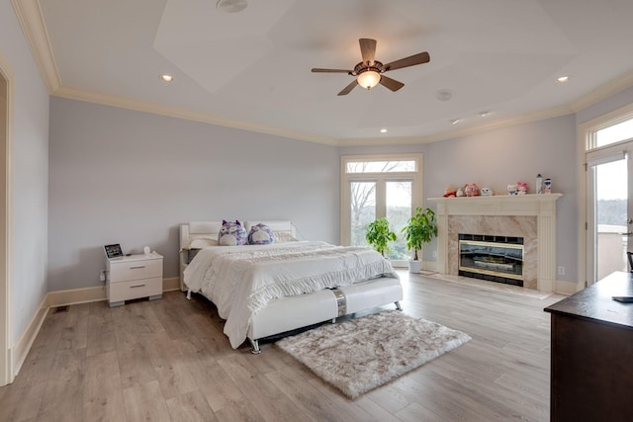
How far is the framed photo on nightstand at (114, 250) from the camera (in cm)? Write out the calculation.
Endpoints: (104, 252), (121, 249)
Physical span ≈ 22.7 cm
Apparent span = √((121 - 104)² + (252 - 249)²) = 17 px
Focal length ≈ 300 px
Distance from the camera = focal length · physical span / apparent span = 300 · 22.7 / 17 = 400.6 cm
